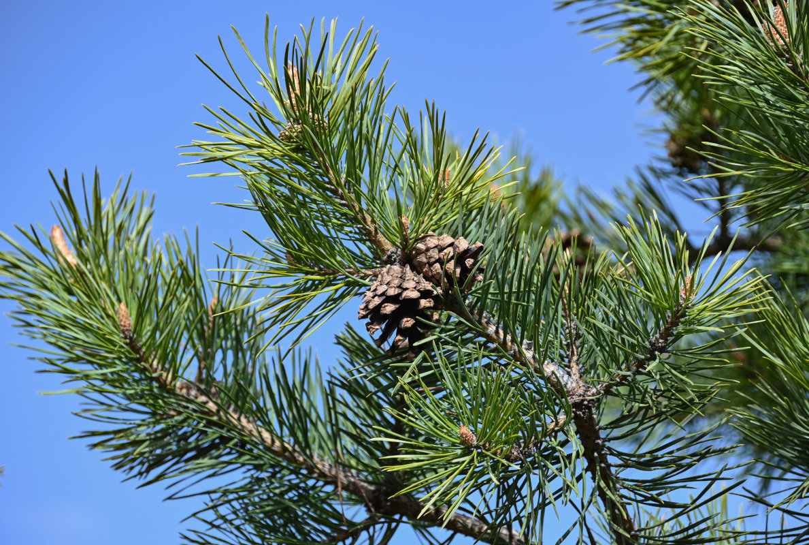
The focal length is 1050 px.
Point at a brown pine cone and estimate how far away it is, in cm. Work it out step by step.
Location: (399, 307)
Endpoints: (394, 349), (403, 265)
Apparent span = √((403 − 394)² + (349 − 265)²) = 84 px
Real span ≈ 4.0 cm
Depth = focal length × real span / apparent span = 1050 × 4.0 / 84 = 50.0 cm
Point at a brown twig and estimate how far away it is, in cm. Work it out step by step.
Location: (650, 347)
Endpoints: (606, 393), (690, 277)
Apparent span = √((690 − 606)² + (393 − 277)²) = 143 px
Real span ≈ 6.9 cm
Depth = focal length × real span / apparent span = 1050 × 6.9 / 143 = 50.7 cm
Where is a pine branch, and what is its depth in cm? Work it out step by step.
Location: (306, 462)
Endpoints: (121, 335), (526, 543)
Apparent span = √((526 − 121)² + (543 − 335)²) = 455 px
Real span ≈ 26.7 cm
Depth = focal length × real span / apparent span = 1050 × 26.7 / 455 = 61.6 cm
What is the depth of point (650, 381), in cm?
51.6
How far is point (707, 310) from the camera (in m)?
0.50
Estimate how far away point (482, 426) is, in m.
0.47
